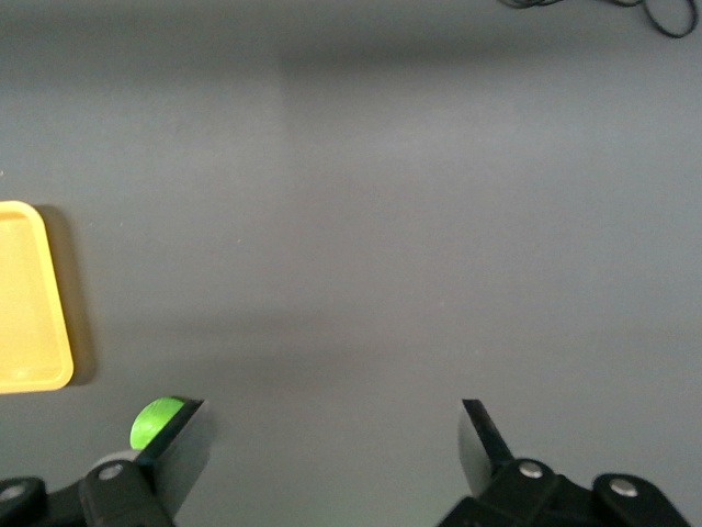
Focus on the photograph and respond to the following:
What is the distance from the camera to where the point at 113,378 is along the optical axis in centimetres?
61.8

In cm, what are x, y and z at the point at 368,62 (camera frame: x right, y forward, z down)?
(1.8, 53.3, -25.6)

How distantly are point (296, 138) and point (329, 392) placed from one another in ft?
1.165

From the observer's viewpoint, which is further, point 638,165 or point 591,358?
point 591,358

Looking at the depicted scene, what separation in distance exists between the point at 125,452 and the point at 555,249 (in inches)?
27.22

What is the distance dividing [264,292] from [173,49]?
1.096ft

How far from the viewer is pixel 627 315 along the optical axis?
58.2cm

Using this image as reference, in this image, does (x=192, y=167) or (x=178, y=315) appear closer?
(x=192, y=167)

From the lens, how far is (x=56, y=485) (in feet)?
2.133

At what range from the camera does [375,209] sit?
1.855ft

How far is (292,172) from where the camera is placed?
560 millimetres

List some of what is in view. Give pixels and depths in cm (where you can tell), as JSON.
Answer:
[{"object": "tray", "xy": [26, 295], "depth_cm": 59.8}, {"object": "apple", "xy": [153, 423]}]

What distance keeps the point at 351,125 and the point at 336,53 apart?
0.297 ft

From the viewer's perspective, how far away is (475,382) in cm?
60.4

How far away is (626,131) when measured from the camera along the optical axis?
0.540 m

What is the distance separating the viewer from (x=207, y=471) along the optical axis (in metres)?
0.640

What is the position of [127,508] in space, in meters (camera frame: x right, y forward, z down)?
(-0.048, 0.090, 0.052)
